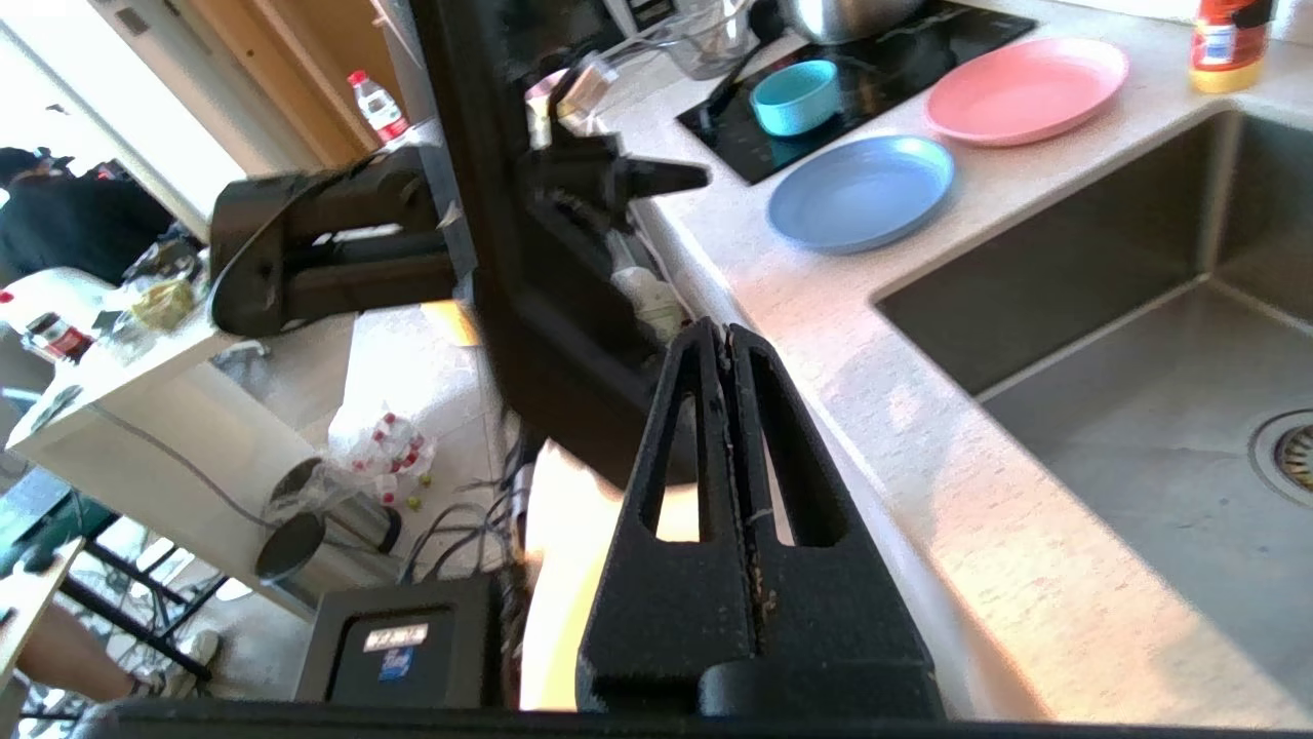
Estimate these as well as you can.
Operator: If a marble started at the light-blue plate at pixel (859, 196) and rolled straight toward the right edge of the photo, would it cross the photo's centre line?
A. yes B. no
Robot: B. no
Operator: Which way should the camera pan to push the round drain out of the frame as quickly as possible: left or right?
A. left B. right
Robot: A. left
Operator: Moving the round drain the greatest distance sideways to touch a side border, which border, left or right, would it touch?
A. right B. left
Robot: B. left
